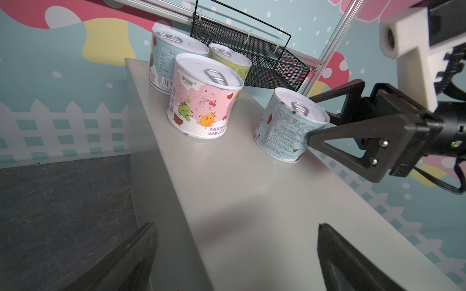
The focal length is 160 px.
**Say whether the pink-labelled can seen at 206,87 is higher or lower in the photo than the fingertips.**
Higher

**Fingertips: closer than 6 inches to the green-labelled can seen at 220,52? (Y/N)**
N

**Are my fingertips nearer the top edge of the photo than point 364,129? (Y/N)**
N

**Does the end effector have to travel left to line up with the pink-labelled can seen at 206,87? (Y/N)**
Y

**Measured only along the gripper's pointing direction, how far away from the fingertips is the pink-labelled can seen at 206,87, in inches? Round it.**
4 inches

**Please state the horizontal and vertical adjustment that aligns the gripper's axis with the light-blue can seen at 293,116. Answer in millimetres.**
Right: 64 millimetres; up: 30 millimetres

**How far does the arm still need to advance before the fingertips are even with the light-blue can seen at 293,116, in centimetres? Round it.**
11 centimetres

